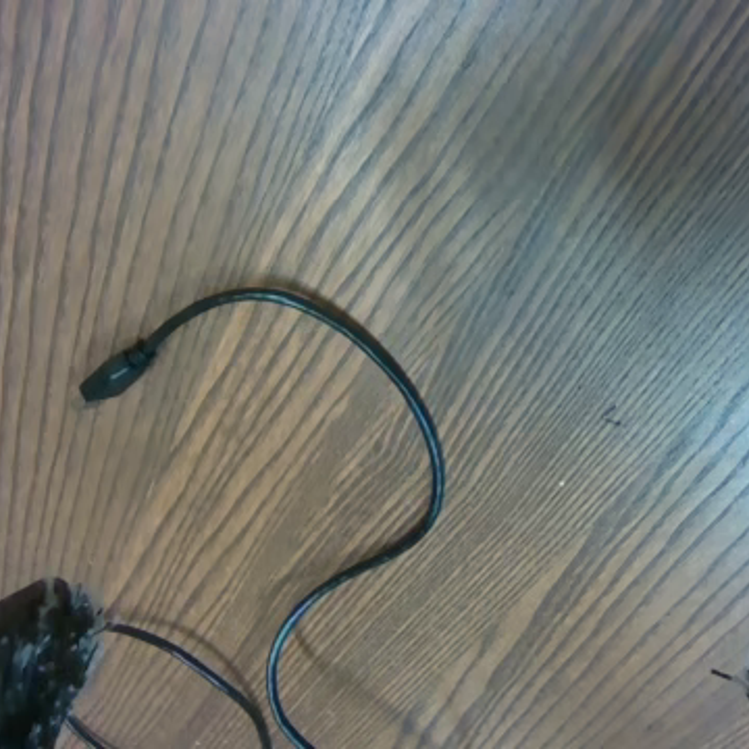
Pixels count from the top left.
Moving forward 3 in along where it's aimed, does the hand stay short of the black plug? Yes
If you want to line up with the black plug, is it a left or a right move? Left
